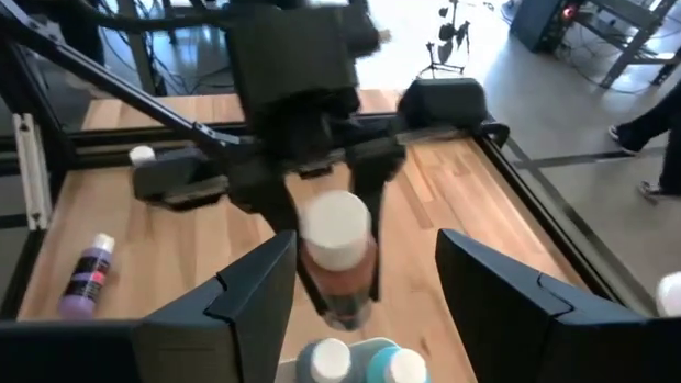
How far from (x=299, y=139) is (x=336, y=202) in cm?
5.0

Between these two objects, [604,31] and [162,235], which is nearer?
[162,235]

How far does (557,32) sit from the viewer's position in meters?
3.020

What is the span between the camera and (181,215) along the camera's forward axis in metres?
0.518

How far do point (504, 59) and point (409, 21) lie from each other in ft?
2.873

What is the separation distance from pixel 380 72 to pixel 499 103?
0.860m

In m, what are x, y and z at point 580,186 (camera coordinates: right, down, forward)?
(1.343, -0.031, 1.986)

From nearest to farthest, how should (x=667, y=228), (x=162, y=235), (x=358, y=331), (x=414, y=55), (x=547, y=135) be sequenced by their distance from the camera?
(x=358, y=331) < (x=162, y=235) < (x=667, y=228) < (x=547, y=135) < (x=414, y=55)

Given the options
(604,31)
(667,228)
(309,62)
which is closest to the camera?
(309,62)

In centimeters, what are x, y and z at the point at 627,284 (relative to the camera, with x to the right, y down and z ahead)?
(127.0, 41.2, 157.0)

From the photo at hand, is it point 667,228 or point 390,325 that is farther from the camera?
point 667,228

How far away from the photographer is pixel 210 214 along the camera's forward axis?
52.6cm

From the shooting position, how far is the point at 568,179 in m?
2.011

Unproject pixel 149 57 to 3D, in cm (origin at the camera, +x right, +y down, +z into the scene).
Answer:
(-78.8, -55.5, 146.8)

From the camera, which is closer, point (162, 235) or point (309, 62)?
point (309, 62)

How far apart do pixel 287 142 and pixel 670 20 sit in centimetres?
400.7

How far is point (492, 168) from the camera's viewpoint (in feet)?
2.213

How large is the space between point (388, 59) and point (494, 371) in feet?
8.786

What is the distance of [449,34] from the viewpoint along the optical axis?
2371 mm

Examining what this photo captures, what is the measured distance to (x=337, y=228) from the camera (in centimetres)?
14.1

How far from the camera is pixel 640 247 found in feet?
5.667

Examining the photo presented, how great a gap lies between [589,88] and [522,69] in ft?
1.734

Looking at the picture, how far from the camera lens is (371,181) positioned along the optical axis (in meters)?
0.189
